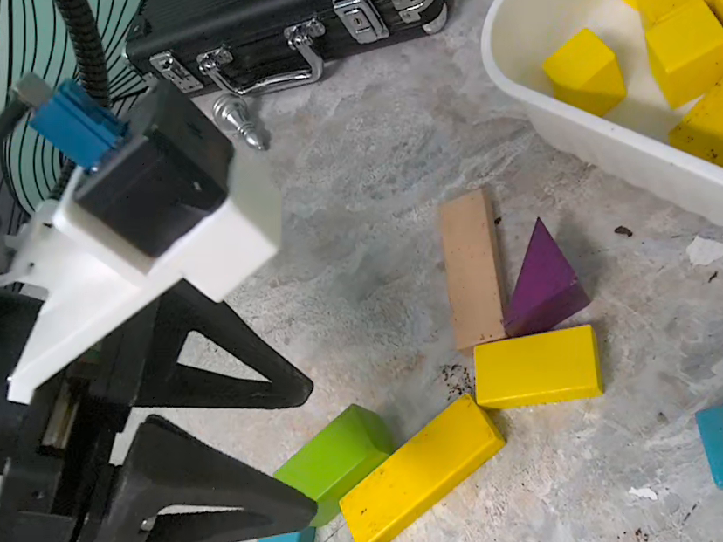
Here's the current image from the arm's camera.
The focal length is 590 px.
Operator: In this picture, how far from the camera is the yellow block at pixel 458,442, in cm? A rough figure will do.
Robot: 30
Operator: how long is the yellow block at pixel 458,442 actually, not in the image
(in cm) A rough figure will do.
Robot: 9
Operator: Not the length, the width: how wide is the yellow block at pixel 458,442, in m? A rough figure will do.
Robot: 0.03
